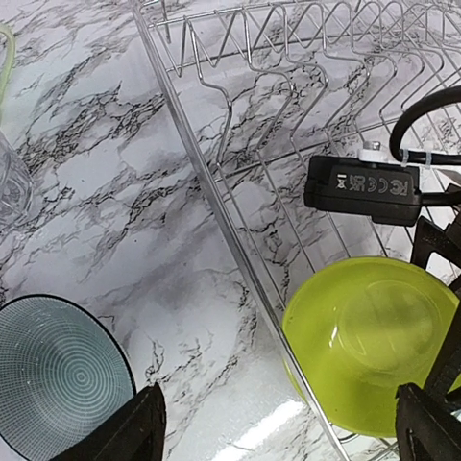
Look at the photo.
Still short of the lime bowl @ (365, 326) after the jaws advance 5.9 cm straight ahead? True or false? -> true
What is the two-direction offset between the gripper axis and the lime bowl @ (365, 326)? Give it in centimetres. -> 5.3 cm right, 4.0 cm down
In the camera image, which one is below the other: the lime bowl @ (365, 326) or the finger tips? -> the finger tips
